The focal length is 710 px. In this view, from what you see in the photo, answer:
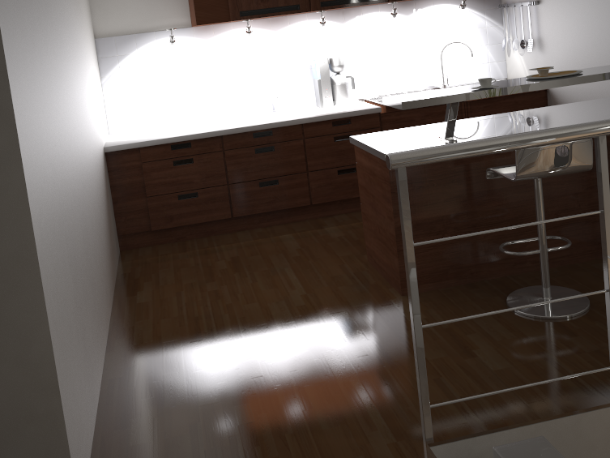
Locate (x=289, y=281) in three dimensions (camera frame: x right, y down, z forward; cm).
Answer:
(-9, 31, 436)

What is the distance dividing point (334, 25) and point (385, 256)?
2.50m

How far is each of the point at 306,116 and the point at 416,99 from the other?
1.92 meters

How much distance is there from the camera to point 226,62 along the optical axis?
224 inches

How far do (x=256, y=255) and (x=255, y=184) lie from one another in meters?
0.71

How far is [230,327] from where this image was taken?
382cm

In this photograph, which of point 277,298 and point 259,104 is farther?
point 259,104

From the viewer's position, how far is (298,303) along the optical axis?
4.03 m

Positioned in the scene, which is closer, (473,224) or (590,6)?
(473,224)

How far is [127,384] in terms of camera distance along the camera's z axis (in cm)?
335

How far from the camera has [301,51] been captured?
19.1ft

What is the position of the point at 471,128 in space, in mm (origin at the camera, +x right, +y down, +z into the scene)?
(971, -587, 4157)

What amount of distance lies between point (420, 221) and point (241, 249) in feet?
5.22

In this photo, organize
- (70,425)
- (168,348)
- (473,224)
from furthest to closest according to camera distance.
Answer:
(473,224) → (168,348) → (70,425)

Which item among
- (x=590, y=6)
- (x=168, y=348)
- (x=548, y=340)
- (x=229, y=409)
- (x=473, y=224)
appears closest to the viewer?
(x=229, y=409)

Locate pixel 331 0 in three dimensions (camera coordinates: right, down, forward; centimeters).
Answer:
(21, -170, 513)

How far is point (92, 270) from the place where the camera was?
3.58m

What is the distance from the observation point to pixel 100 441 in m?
2.94

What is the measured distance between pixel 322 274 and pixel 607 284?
1968mm

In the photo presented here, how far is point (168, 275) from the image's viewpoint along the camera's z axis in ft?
15.4

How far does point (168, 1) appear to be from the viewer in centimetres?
549

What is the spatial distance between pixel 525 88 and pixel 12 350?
2688 millimetres

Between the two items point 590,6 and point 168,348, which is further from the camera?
point 590,6
